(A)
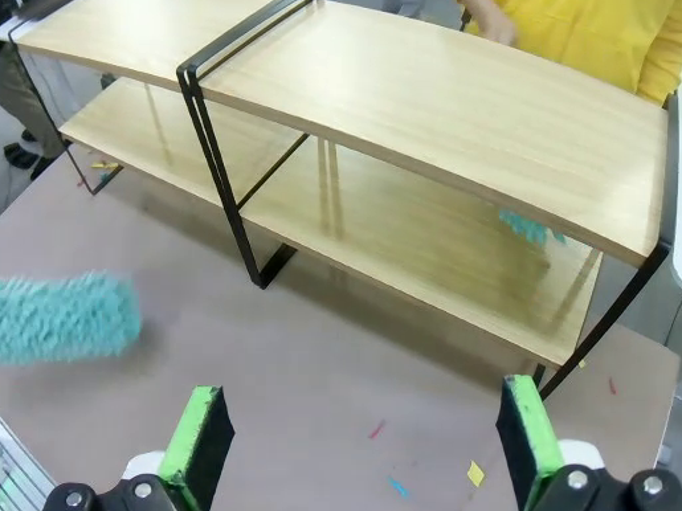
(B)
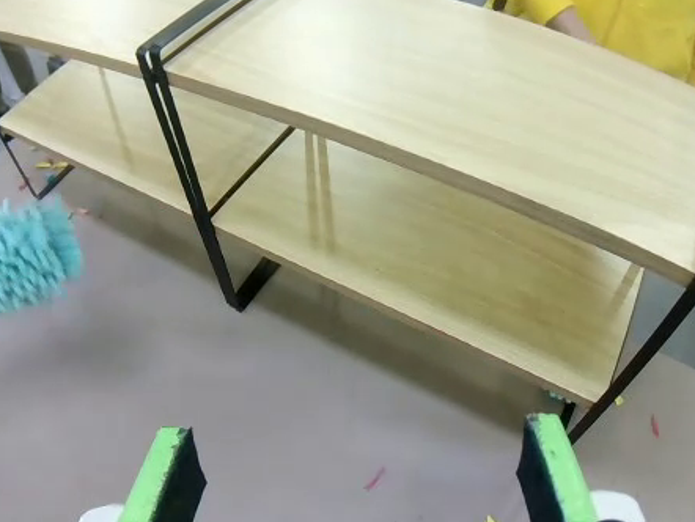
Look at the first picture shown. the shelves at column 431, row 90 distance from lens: 37.4 centimetres.
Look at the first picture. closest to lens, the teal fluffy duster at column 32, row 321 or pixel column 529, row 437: Pixel column 529, row 437.
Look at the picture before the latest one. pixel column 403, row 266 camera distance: 49.2 centimetres.
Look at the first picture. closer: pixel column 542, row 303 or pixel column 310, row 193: Pixel column 542, row 303.
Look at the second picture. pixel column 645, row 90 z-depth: 37.1 centimetres.
